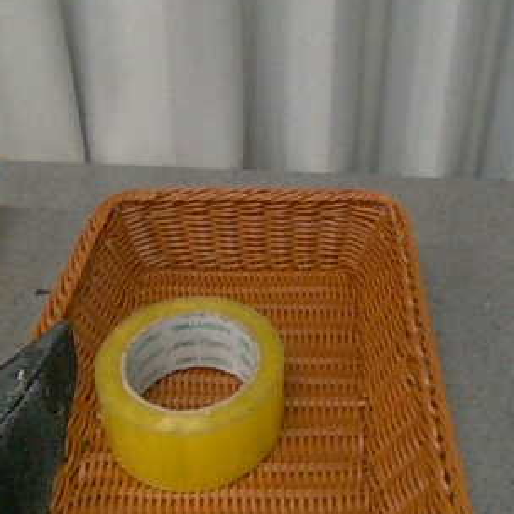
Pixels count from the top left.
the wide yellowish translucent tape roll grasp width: 0.103 m
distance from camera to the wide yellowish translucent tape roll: 0.356 m
